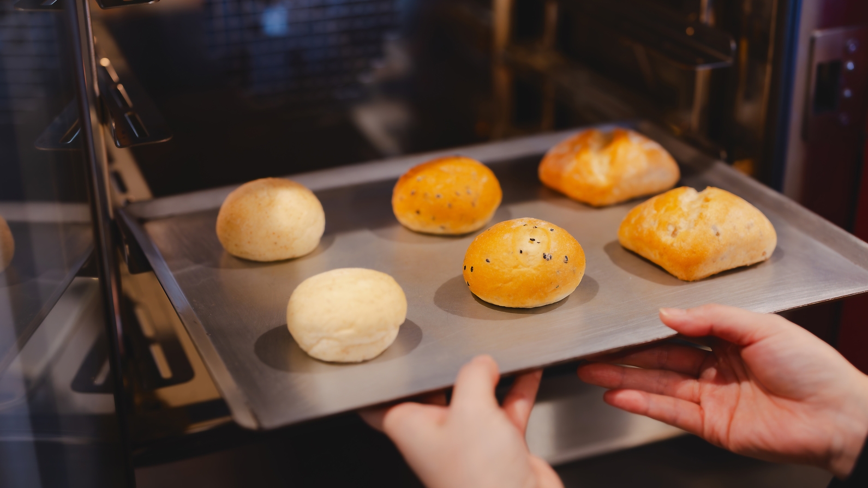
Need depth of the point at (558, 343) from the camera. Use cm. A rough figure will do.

Maybe 72cm.

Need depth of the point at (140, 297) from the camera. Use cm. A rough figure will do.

Maybe 88cm.

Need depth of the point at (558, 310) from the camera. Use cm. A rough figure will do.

Maybe 76cm.

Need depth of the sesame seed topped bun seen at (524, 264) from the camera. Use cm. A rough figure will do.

Maybe 75cm.

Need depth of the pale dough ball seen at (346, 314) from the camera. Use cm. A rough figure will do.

Maybe 70cm.

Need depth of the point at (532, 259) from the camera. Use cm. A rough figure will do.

Maybe 75cm.

